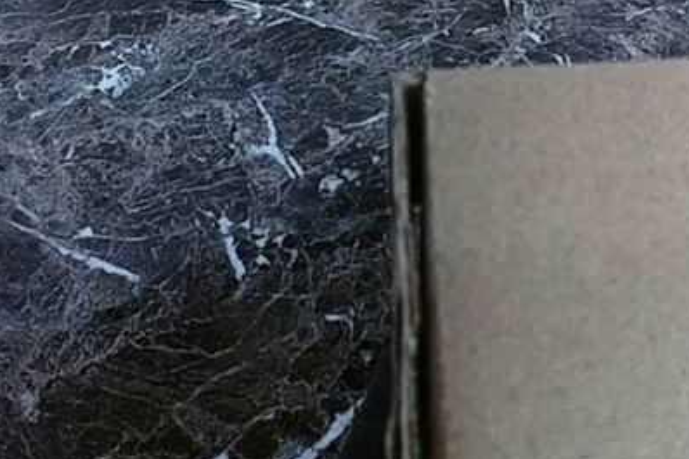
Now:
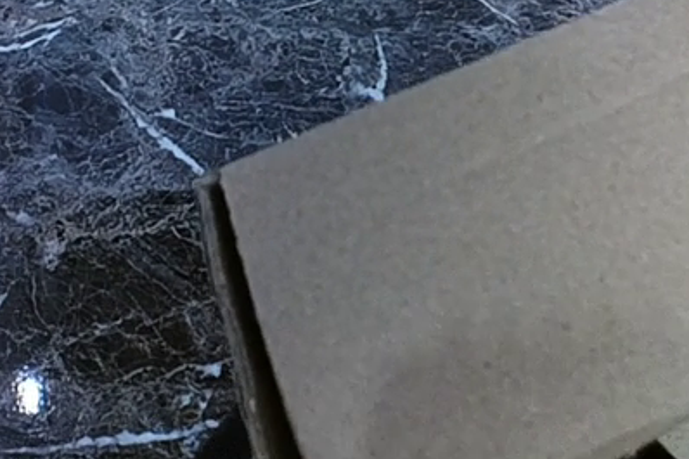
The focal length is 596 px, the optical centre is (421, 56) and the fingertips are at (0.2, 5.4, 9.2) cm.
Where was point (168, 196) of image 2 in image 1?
[115, 312]
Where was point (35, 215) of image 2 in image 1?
out of view
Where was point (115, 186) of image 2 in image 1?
[62, 320]
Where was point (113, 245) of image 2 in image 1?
[82, 377]
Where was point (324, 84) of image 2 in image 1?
[220, 155]
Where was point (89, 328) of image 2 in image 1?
out of view
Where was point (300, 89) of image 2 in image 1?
[199, 168]
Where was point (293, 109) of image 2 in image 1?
[200, 190]
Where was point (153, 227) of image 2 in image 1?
[112, 347]
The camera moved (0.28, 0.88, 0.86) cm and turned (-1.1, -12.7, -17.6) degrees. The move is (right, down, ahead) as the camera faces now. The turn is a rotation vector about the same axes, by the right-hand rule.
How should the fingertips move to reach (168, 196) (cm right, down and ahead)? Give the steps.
Match in image 1: (115, 312)
Lens distortion: too large to triangulate
Depth by eye ≈ 27.7 cm
Right of the camera ≈ -12.8 cm
Down from the camera ≈ 7.1 cm
Offset = (right, down, depth) − fingertips = (-12.8, 7.1, 27.7) − (0.2, 5.4, 9.2) = (-13.0, 1.7, 18.5) cm
Between the fingers? no
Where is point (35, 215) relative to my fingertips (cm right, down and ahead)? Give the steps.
Match in image 1: out of view, so can't triangulate
Depth by eye ≈ 24.6 cm
Right of the camera ≈ -19.2 cm
Down from the camera ≈ 7.9 cm
Offset = (right, down, depth) − fingertips = (-19.2, 7.9, 24.6) − (0.2, 5.4, 9.2) = (-19.4, 2.5, 15.4) cm
Between the fingers? no
